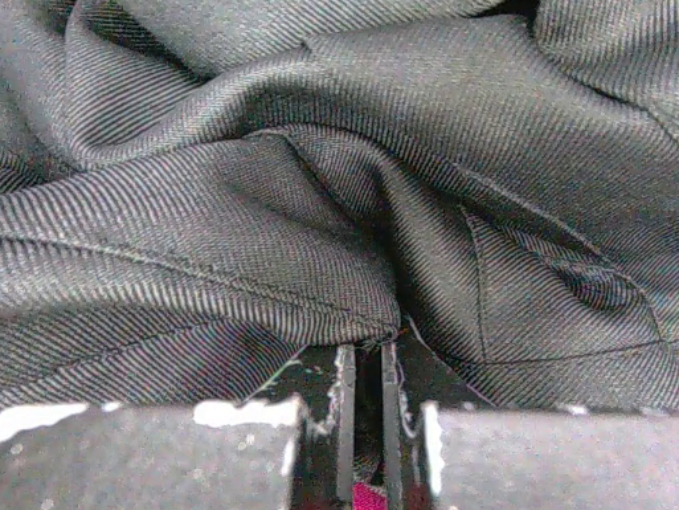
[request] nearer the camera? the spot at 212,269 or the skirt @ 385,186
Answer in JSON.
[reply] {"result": "spot at 212,269"}
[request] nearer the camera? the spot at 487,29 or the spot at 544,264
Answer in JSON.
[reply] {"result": "spot at 487,29"}
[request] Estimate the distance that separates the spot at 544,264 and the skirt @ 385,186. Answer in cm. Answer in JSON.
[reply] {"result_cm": 4.0}
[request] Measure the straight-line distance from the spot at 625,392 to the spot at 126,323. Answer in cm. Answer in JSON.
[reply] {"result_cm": 10.5}
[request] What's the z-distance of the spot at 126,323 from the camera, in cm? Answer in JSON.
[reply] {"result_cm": 9.6}
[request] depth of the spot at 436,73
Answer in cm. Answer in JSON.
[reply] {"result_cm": 9.2}
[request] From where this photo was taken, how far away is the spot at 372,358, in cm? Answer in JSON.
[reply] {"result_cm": 10.7}
